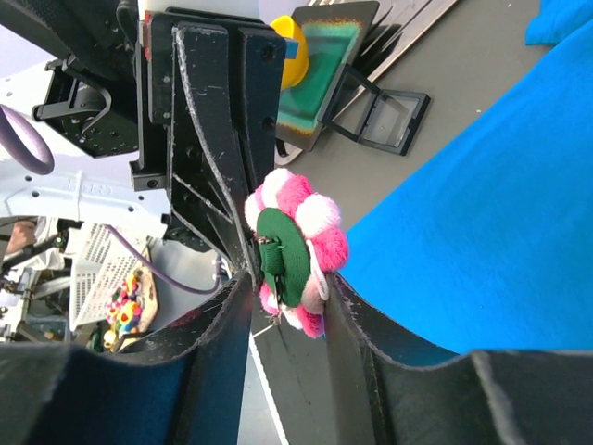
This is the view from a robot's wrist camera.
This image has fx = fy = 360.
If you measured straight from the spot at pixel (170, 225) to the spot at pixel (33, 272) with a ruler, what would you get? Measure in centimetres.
about 273.3 cm
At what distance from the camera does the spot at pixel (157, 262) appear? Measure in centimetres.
about 86.4 cm
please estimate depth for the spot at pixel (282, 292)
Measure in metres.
about 0.146 m
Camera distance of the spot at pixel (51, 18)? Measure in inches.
about 7.7 in
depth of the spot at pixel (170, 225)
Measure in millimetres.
about 474 mm
